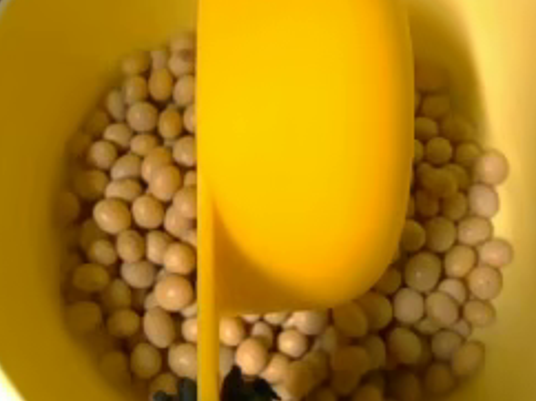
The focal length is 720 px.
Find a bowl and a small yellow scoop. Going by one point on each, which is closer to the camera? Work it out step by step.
Bowl: pixel (519, 25), depth ≈ 13.5 cm
Small yellow scoop: pixel (302, 23), depth ≈ 9.4 cm
Comparison: 9.4 < 13.5
Closer to the camera: small yellow scoop
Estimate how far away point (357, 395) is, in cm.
13.6
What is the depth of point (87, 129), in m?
0.154
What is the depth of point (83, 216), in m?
0.149
